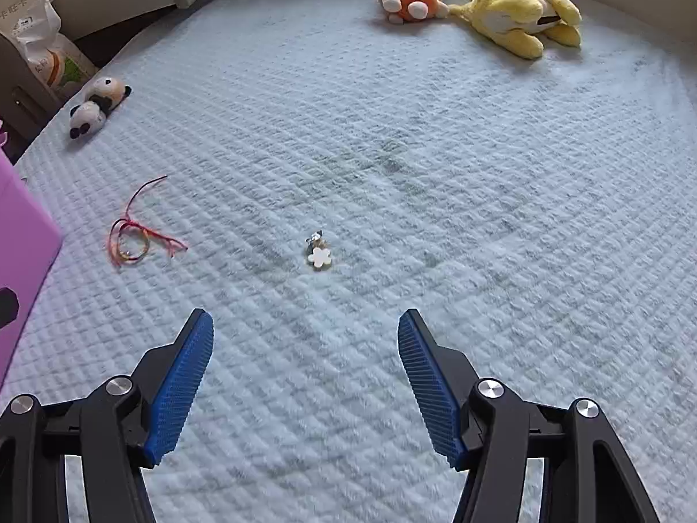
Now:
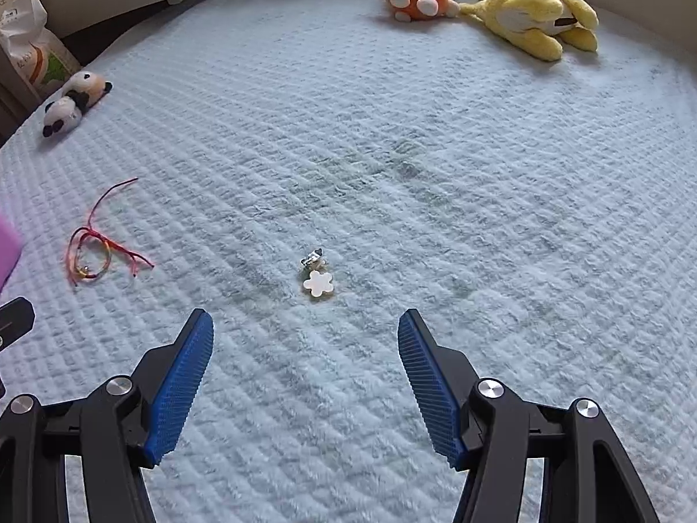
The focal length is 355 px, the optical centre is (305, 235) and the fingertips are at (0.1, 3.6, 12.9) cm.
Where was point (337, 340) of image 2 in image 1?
[334, 299]
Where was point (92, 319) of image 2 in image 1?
[137, 294]
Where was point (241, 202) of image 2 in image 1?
[257, 195]
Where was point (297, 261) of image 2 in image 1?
[303, 240]
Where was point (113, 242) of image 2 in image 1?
[150, 230]
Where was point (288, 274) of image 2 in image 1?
[296, 251]
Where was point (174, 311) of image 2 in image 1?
[206, 282]
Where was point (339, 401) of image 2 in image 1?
[335, 344]
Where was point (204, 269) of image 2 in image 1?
[230, 249]
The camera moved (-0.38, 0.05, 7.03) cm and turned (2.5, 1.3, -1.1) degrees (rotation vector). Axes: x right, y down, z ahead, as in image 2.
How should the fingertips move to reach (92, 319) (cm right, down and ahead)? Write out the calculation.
In image 1: (137, 294)
Lens distortion: too large to triangulate
Estimated depth ≈ 24.0 cm
Right of the camera ≈ -17.0 cm
Down from the camera ≈ 6.7 cm
From the fingertips = (right, down, depth) − fingertips = (-17.0, 6.7, 24.0) − (0.1, 3.6, 12.9) = (-17.1, 3.1, 11.1) cm
Between the fingers? no
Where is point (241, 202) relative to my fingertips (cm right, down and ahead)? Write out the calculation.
In image 1: (257, 195)
Lens distortion: small
Without the rotation = (257, 195) rotated by (-2.5, -1.3, 1.1) degrees = (250, 210)
Shift in x = 250 − 241 = 9 px, too small to triangulate
Estimated depth ≈ 28.6 cm
Right of the camera = (x − centre x) × depth ÷ focal length = (241 − 305) × 28.6 ÷ 355 = -5.2 cm
Down from the camera = (y − centre y) × depth ÷ focal length = (202 − 235) × 28.6 ÷ 355 = -2.7 cm
From the fingertips = (right, down, depth) − fingertips = (-5.2, -2.7, 28.6) − (0.1, 3.6, 12.9) = (-5.3, -6.3, 15.7) cm
Between the fingers? no
